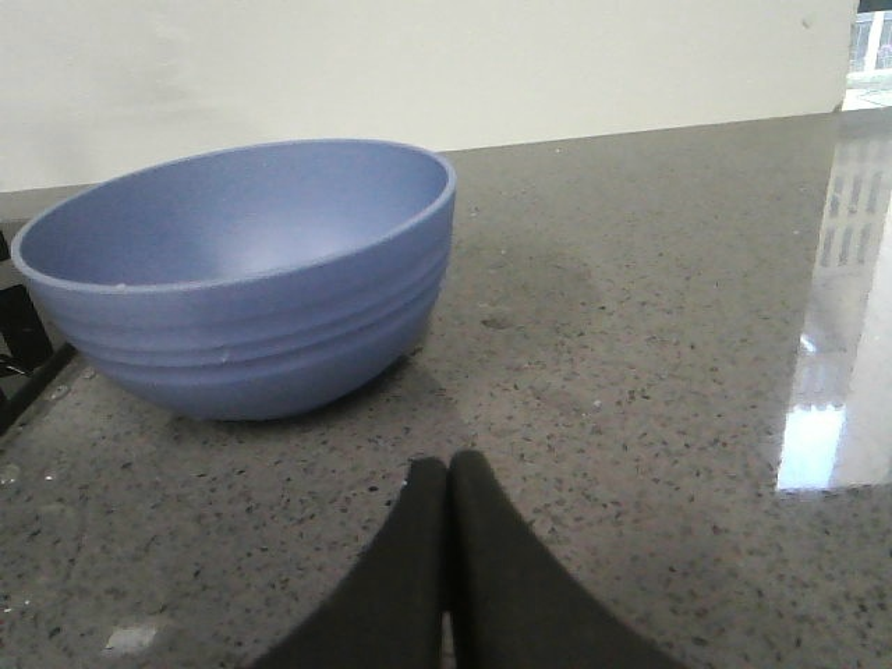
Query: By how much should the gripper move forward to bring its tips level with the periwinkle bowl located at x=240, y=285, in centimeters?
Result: 7.1 centimeters more.
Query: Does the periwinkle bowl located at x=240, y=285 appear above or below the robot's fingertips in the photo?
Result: The periwinkle bowl located at x=240, y=285 appears above the robot's fingertips in the photo.
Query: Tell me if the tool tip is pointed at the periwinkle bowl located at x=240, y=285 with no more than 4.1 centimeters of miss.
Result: no
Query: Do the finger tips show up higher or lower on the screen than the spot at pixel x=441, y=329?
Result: The finger tips are lower in the picture.
